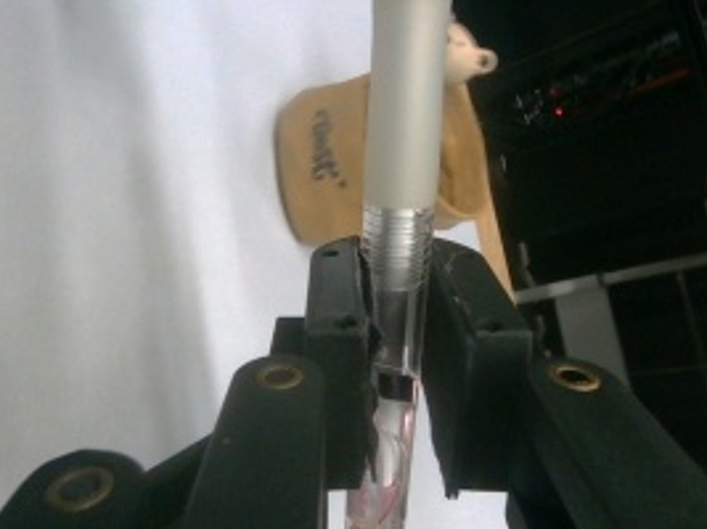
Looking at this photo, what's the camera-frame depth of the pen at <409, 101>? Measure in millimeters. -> 88 millimeters
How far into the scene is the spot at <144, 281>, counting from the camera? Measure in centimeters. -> 20.4 centimeters
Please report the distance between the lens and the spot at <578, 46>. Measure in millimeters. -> 1391 millimeters
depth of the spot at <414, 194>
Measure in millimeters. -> 92 millimeters
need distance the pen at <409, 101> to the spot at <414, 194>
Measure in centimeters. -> 1.4 centimeters
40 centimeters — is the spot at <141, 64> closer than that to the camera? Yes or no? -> yes
